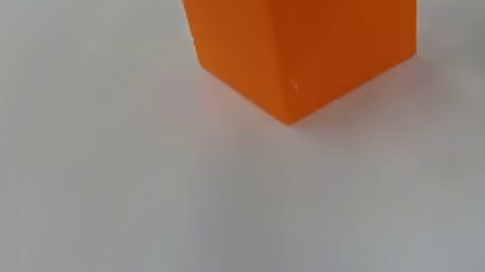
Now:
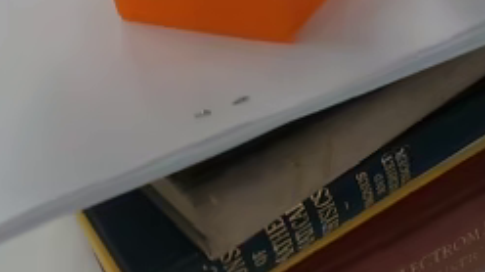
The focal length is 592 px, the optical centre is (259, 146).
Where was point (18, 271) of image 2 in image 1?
out of view
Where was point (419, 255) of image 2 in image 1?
out of view
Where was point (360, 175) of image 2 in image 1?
out of view
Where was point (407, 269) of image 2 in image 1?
out of view
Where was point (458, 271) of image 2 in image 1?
out of view
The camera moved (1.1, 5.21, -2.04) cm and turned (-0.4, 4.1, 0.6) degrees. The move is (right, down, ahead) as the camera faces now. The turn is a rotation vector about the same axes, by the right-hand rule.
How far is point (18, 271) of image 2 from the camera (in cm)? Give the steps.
In image 1: out of view, so can't triangulate
Estimated depth ≈ 27.6 cm
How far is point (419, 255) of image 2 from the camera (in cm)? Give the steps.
In image 1: out of view, so can't triangulate
Estimated depth ≈ 20.6 cm
